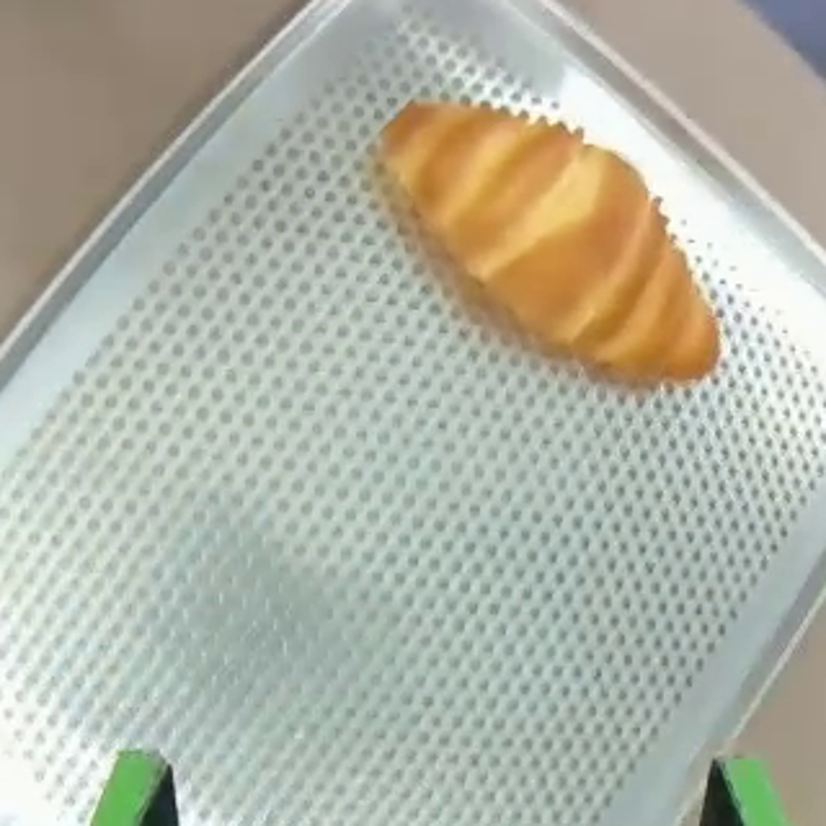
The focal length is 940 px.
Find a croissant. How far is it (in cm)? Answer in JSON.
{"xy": [548, 241], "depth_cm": 29.8}
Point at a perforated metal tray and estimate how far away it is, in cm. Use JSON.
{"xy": [132, 646], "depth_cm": 31.1}
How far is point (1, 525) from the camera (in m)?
0.299
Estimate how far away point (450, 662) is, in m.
0.337
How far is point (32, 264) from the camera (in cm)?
30.3
